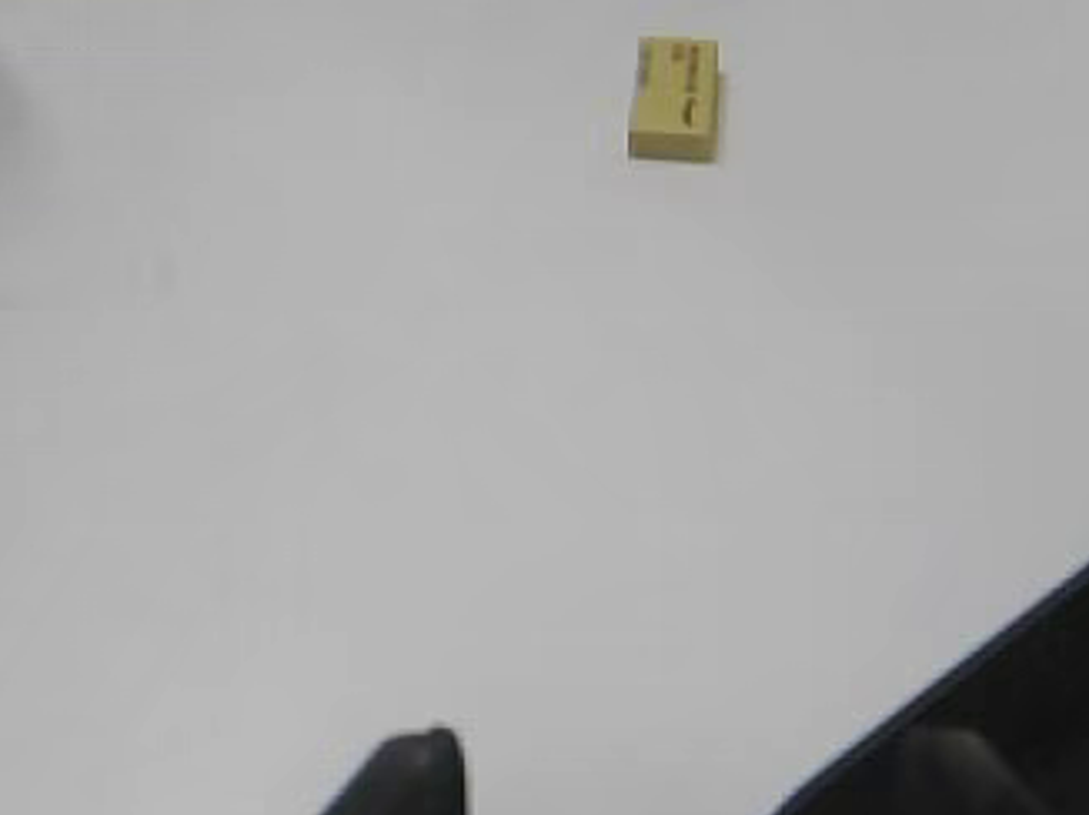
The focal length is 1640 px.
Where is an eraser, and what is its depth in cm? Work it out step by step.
Pixel: (679, 71)
Endpoints: (635, 96), (718, 102)
Apparent size = sqrt((718 - 635)^2 + (102 - 96)^2) = 83 px
Physical size: about 2.1 cm
Distance from the camera = focal length * physical size / apparent size = 1640 * 2.1 / 83 = 41.5 cm
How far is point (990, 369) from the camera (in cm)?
38.8
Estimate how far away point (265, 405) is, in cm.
38.7
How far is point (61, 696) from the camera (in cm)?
35.2
